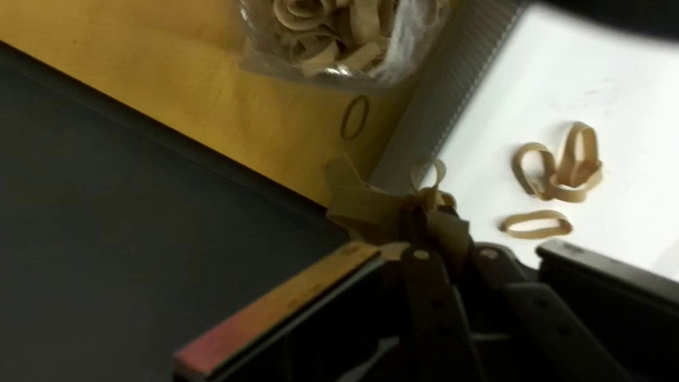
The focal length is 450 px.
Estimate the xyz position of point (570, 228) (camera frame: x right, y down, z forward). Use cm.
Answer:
(21.0, 3.4, 39.9)

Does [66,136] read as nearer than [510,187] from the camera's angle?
No

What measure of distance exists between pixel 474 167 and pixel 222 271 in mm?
360

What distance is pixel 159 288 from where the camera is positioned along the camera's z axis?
56.2cm

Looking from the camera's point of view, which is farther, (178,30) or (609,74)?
(178,30)

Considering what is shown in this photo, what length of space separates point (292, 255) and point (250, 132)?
0.552 ft

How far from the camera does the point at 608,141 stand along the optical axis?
35.4 cm

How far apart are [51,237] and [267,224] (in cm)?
25.0

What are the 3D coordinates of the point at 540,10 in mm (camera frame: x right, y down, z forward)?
(138, -124, 302)

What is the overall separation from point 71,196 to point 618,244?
610 mm

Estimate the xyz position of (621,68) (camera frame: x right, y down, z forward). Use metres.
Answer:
(0.208, -0.090, 0.323)

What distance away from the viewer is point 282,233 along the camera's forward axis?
59.3 cm

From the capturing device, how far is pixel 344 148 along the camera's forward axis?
1.787ft

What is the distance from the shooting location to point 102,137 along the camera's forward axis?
564 mm

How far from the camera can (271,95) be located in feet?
1.704

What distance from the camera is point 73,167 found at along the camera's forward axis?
0.565 metres

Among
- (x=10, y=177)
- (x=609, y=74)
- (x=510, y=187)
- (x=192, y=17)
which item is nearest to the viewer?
(x=609, y=74)

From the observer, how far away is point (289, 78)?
1.660ft

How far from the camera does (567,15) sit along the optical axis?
1.000ft

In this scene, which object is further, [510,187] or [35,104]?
[35,104]

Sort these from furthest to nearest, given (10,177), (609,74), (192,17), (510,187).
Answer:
1. (10,177)
2. (192,17)
3. (510,187)
4. (609,74)

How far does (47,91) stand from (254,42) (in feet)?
0.880

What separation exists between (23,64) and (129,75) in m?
0.129
